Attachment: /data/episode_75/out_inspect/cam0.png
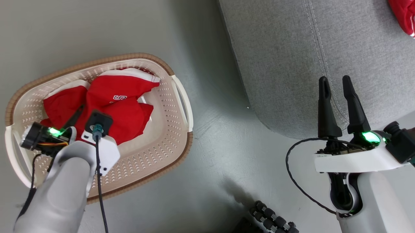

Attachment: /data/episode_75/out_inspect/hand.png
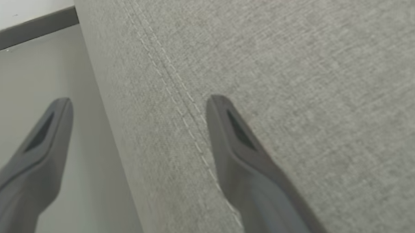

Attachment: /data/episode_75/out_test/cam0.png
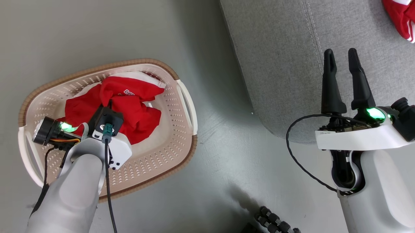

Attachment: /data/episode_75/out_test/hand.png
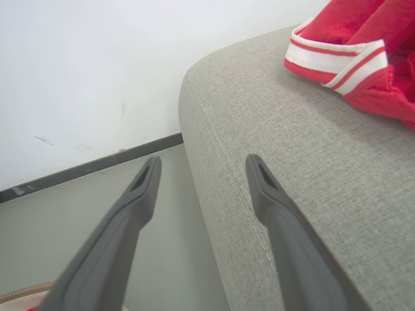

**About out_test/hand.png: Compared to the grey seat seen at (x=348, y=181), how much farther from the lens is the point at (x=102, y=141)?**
21.6in

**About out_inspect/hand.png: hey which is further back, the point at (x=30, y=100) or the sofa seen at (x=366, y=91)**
the point at (x=30, y=100)

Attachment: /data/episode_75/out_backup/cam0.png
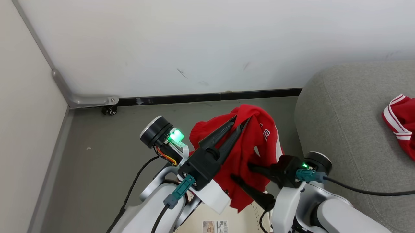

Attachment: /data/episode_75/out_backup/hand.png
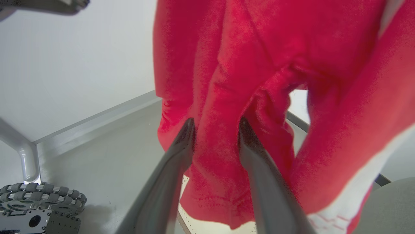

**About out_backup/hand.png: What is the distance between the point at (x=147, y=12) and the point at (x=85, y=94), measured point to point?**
16.1in

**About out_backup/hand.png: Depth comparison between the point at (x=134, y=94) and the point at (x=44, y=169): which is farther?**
the point at (x=134, y=94)

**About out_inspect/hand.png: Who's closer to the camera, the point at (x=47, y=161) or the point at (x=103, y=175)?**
the point at (x=47, y=161)

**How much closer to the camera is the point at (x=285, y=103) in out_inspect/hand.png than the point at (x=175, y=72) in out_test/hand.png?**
18.7in

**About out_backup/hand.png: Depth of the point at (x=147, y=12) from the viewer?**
24.0in

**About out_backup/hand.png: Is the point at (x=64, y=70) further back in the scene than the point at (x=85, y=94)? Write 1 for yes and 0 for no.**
0

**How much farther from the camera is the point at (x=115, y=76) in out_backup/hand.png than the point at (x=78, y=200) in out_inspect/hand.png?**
8.2in

